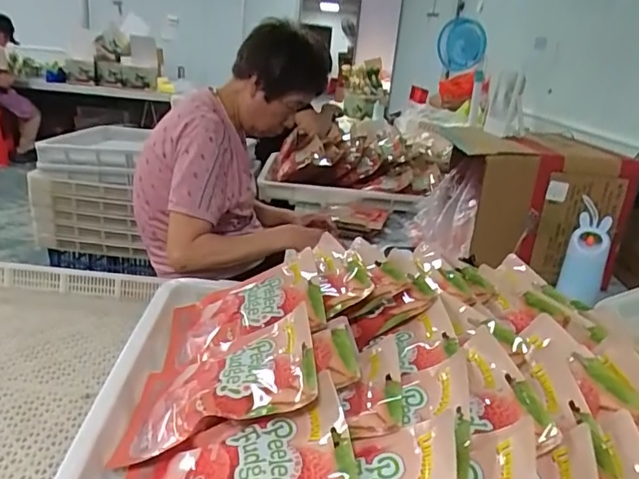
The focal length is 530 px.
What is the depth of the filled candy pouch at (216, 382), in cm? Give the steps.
Opposite edges: (107, 462), (315, 364)
Physical span ~ 23.6 cm
Apparent span = sqrt((315 - 107)**2 + (462 - 364)**2) = 230 px
Distance = focal length * physical span / apparent span = 530 * 23.6 / 230 = 54.4 cm
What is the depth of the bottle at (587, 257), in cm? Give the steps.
Opposite edges: (593, 202), (567, 297)
Physical span ~ 19.5 cm
Apparent span = sqrt((593 - 567)**2 + (297 - 202)**2) = 98 px
Distance = focal length * physical span / apparent span = 530 * 19.5 / 98 = 105.5 cm
